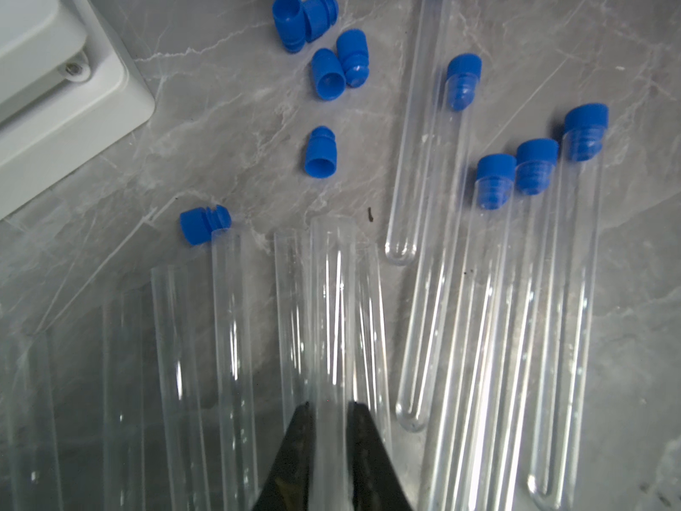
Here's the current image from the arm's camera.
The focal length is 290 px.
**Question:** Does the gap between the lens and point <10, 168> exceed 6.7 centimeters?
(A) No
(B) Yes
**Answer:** (B) Yes

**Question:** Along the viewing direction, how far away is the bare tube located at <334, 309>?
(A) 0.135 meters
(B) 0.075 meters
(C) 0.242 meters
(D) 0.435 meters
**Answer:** (A) 0.135 meters

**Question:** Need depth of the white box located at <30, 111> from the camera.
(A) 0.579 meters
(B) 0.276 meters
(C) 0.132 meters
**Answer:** (C) 0.132 meters

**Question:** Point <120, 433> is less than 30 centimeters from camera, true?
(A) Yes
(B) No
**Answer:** (A) Yes

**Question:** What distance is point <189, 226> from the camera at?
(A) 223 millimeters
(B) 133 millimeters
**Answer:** (B) 133 millimeters

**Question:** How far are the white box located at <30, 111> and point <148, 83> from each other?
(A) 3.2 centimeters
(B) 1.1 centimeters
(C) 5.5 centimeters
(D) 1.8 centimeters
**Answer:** (C) 5.5 centimeters

